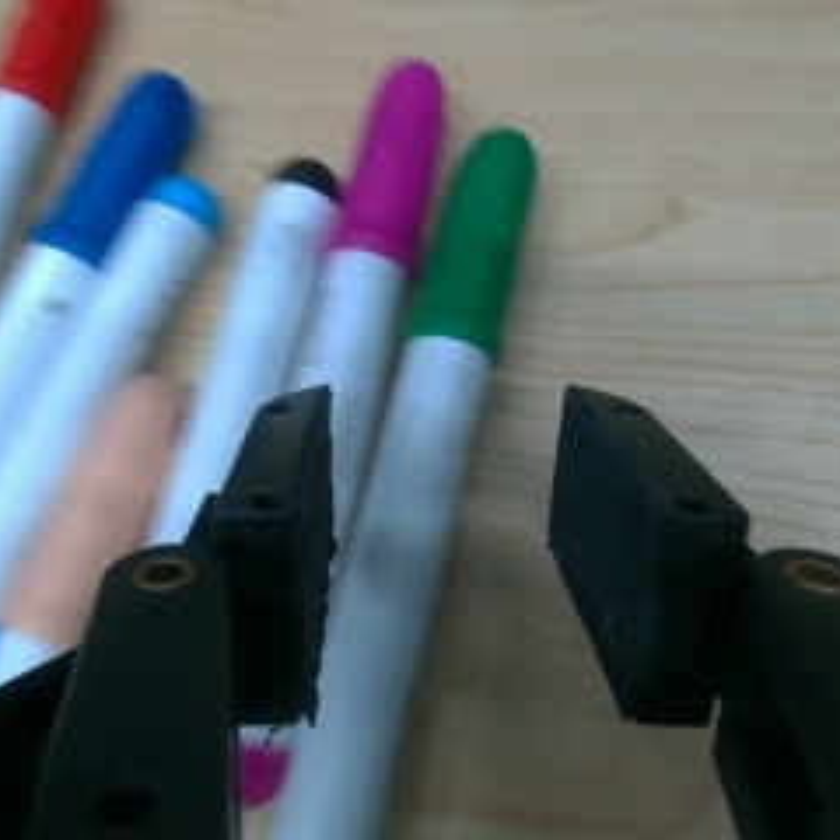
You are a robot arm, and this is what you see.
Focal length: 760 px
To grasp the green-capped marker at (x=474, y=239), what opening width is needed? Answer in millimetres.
15 millimetres
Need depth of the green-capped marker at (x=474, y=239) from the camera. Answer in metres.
0.13 metres
